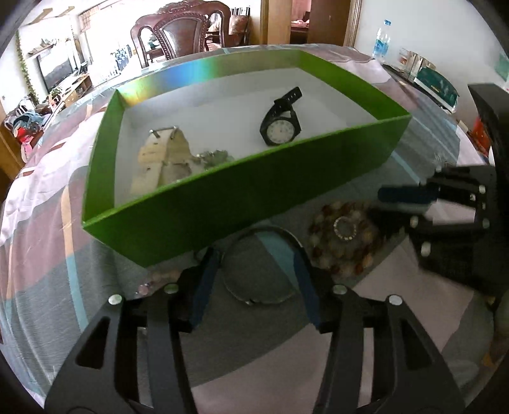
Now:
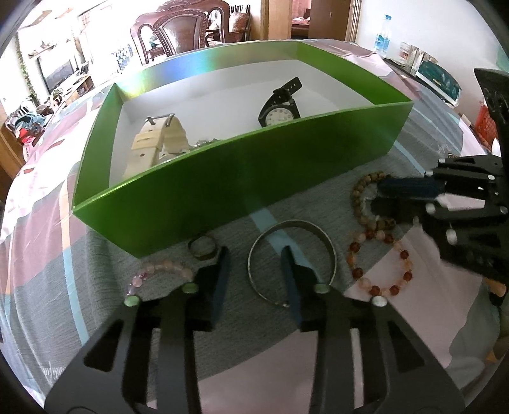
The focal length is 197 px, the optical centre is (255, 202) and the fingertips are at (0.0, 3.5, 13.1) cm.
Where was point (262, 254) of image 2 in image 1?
[264, 263]
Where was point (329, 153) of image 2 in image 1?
[328, 168]
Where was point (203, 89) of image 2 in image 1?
[205, 97]
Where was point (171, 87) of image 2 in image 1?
[174, 94]
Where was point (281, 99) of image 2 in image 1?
[281, 108]
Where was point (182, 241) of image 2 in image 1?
[188, 252]
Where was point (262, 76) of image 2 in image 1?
[263, 85]
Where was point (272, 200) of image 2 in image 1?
[274, 212]
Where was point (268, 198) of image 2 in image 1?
[270, 211]
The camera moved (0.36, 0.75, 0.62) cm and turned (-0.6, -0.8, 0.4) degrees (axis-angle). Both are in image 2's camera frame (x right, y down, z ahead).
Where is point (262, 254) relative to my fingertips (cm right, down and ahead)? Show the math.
In image 1: (264, 263)
Lens distortion: small
Without the rotation = (264, 263) rotated by (0.6, 0.8, -0.4) degrees = (267, 261)
Shift in y = 261 - 254 = 7 px, too small to triangulate
Estimated depth: about 12.9 cm
Right of the camera = (x - centre x) * depth / focal length = (262 - 255) * 12.9 / 197 = 0.5 cm
Down from the camera = (y - centre y) * depth / focal length = (254 - 202) * 12.9 / 197 = 3.4 cm
Offset = (right, down, depth) - fingertips = (0.5, 3.4, 12.9) - (0.0, 3.5, 13.1) = (0.5, -0.1, -0.2) cm
Between the fingers? yes
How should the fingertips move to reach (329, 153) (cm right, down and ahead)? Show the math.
In image 1: (328, 168)
Lens distortion: too large to triangulate
Estimated depth: about 12.8 cm
Right of the camera: about 5.2 cm
Down from the camera: about -3.4 cm
Offset = (right, down, depth) - fingertips = (5.2, -3.4, 12.8) - (0.0, 3.5, 13.1) = (5.2, -6.9, -0.3) cm
Between the fingers? no
